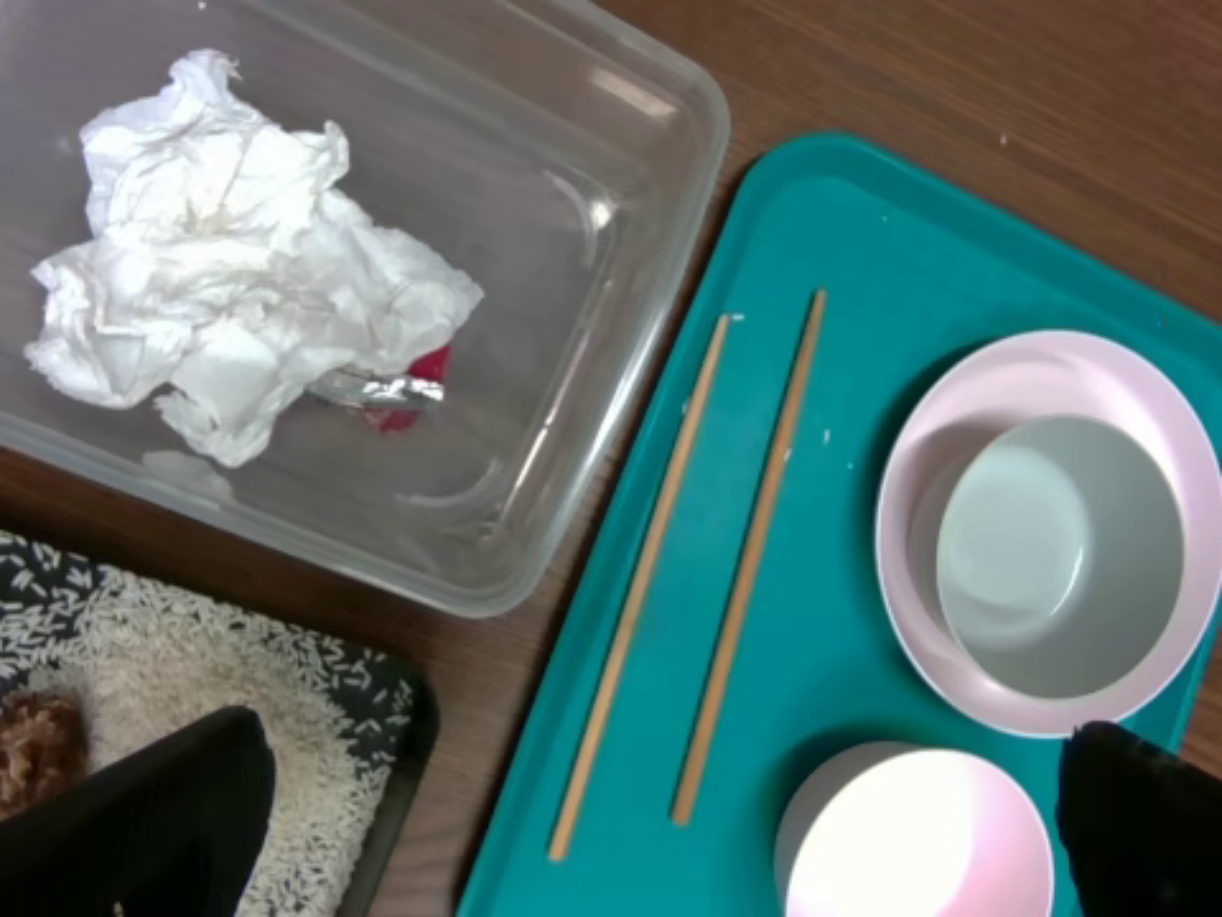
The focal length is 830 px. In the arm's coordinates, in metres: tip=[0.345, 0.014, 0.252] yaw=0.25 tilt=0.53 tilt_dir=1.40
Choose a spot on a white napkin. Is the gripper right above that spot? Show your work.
White napkin: at (240, 289)
Spot straight below the gripper: (527, 560)
Gap right in the picture ≈ -0.096 m
Gap up in the picture ≈ 0.092 m
Picture right, in the arm's axes = (cos(yaw), sin(yaw)) = (cos(0.25), sin(0.25)) = (0.969, 0.247)
Picture up, in the arm's axes = (-sin(yaw), cos(yaw)) = (-0.247, 0.969)
Move = gap right × picture right + gap up × picture up = -0.096 × (0.969, 0.247) + 0.092 × (-0.247, 0.969) = (-0.116, 0.065) m
Goal = tip + move = (0.345, 0.014) + (-0.116, 0.065) = (0.229, 0.079) m
Distance to move = √((-0.116)² + 0.065²) = 0.133 m
Lined up (within 0.02 m)? 0.133 ≥ 0.02, so no
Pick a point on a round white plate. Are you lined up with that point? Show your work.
Round white plate: at (1042, 373)
Spot straight below the gripper: (527, 560)
Gap right in the picture ≈ 0.239 m
Gap up in the picture ≈ 0.084 m
Picture right, in the arm's axes = (cos(yaw), sin(yaw)) = (cos(0.25), sin(0.25)) = (0.969, 0.247)
Picture up, in the arm's axes = (-sin(yaw), cos(yaw)) = (-0.247, 0.969)
Move = gap right × picture right + gap up × picture up = 0.239 × (0.969, 0.247) + 0.084 × (-0.247, 0.969) = (0.211, 0.140) m
Goal = tip + move = (0.345, 0.014) + (0.211, 0.140) = (0.556, 0.154) m
Distance to move = √(0.211² + 0.140²) = 0.253 m
Lined up (within 0.02 m)? 0.253 ≥ 0.02, so no
